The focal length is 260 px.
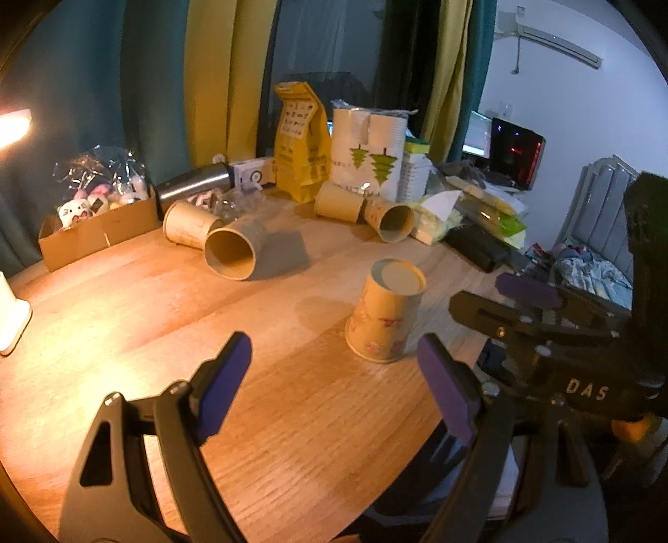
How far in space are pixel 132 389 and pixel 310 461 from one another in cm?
17.7

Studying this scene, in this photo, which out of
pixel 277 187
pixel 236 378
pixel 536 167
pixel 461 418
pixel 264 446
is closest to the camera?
pixel 461 418

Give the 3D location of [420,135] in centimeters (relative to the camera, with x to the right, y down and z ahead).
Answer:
(42.5, -64.2, 105.0)

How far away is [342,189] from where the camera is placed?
0.462m

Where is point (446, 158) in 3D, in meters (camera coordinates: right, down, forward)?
(0.559, -0.541, 1.068)

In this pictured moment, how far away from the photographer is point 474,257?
1.348 ft

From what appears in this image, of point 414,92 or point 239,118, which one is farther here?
point 414,92

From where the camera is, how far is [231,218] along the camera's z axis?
15.84 inches

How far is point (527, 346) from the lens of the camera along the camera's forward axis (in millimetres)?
81

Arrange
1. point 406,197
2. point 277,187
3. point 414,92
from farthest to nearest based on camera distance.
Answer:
point 414,92 → point 277,187 → point 406,197

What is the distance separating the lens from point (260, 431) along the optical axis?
0.561 feet

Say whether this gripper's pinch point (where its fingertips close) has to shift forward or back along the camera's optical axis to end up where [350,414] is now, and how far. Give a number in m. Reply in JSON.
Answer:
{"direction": "forward", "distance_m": 0.064}

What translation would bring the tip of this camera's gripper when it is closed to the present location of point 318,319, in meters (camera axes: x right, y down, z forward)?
(-0.014, 0.020, 0.151)

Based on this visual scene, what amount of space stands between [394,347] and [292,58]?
0.813 metres

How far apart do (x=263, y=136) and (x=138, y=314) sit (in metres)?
0.510

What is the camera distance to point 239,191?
0.411 m

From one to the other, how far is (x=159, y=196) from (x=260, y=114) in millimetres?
300

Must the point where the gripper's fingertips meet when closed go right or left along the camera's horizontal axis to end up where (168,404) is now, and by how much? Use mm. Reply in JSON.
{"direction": "left", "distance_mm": 52}

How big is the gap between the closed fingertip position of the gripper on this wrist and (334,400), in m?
0.108

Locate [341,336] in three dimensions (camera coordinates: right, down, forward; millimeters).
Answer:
(11, 70, 266)

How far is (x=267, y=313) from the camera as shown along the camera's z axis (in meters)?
0.279

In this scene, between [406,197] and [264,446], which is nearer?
[264,446]

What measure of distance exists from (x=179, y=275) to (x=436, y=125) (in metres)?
1.237

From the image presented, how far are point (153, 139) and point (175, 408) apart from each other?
0.514 meters

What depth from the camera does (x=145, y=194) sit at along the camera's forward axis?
0.389m

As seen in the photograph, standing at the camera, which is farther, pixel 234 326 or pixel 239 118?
pixel 239 118

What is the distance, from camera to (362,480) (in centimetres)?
14.5
